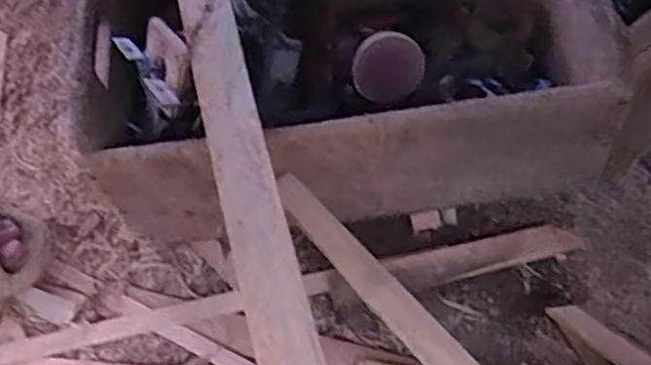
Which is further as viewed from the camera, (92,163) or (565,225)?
(565,225)

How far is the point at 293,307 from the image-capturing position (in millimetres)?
555

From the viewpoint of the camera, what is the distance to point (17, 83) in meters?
0.994

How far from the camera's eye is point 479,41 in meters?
0.817

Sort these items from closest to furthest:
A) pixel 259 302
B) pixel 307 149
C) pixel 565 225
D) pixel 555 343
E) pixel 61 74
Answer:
pixel 259 302
pixel 307 149
pixel 555 343
pixel 565 225
pixel 61 74

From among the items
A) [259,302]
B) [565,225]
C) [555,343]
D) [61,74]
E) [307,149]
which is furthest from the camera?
[61,74]

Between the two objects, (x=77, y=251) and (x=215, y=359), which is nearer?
(x=215, y=359)

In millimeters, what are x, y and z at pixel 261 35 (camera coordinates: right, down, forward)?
(-75, -174, 750)

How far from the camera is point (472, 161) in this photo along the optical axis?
2.378 ft

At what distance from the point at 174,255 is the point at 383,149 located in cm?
34.5

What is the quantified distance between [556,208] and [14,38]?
873mm

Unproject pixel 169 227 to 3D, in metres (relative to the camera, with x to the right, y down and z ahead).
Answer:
(-0.192, 0.056, 0.784)

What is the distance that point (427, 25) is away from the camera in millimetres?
853

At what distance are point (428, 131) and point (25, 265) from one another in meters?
0.538

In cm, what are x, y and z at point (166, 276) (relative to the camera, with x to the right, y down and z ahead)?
(-21.1, 12.4, 84.3)

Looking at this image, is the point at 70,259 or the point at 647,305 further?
the point at 70,259

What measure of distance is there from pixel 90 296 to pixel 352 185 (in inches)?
14.86

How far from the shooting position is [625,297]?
783mm

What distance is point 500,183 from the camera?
0.764m

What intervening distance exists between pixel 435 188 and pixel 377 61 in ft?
0.551

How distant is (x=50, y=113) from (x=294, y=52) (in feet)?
1.490

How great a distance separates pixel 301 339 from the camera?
54.1 centimetres

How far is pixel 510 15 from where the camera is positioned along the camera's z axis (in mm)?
791
